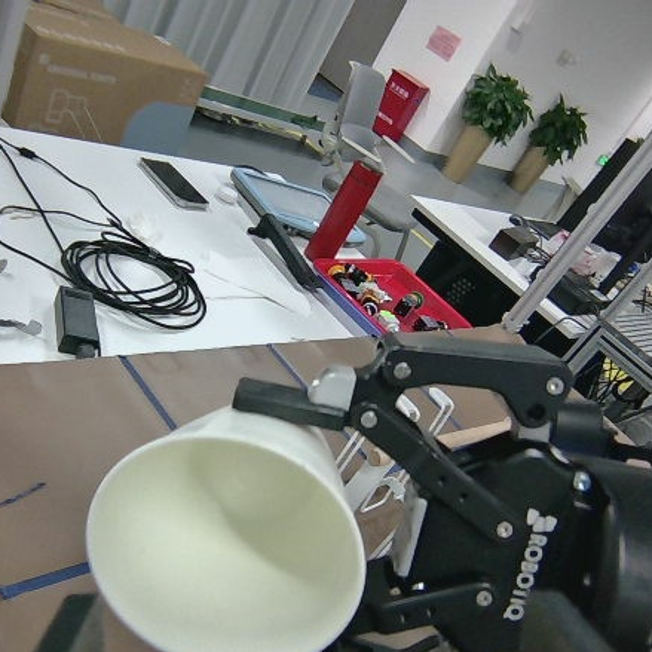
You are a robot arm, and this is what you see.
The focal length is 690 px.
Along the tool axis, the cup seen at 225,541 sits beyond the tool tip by 11 cm.
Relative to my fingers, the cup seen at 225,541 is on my left.
